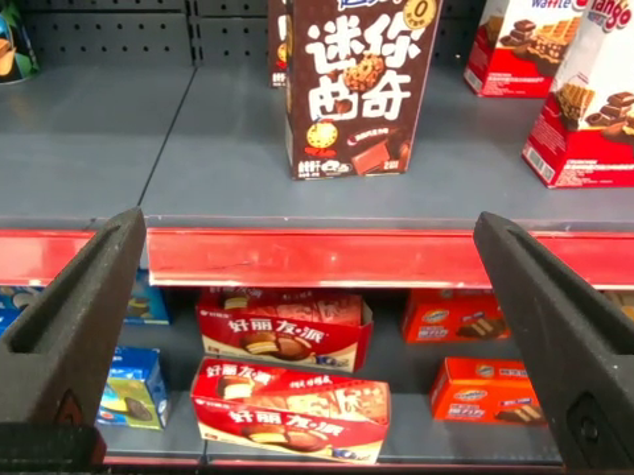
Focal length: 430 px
Input: distance camera pixel x=437, y=103
Report lengths in centimeters.
Output: 42.8
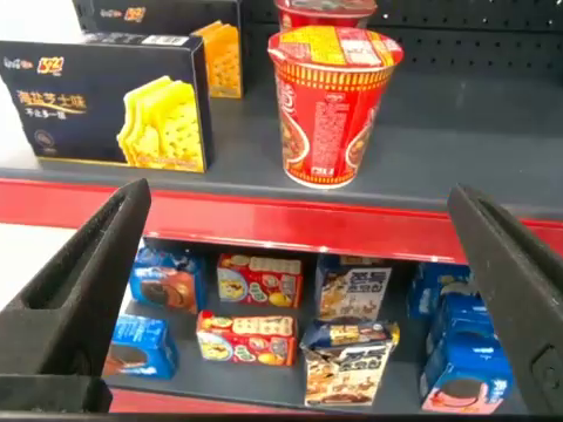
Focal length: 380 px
Input: distance camera pixel x=519, y=41
Report lengths in centimeters.
Output: 47.1
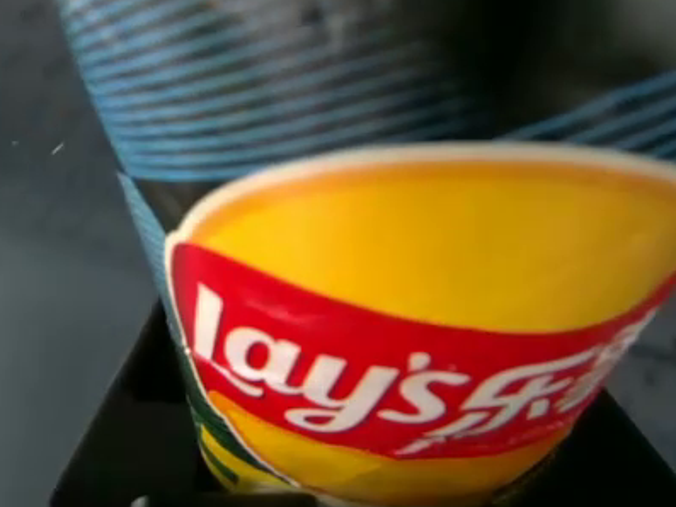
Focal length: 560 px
Input: distance camera pixel x=17, y=490
Report lengths in centimeters.
Output: 27.0
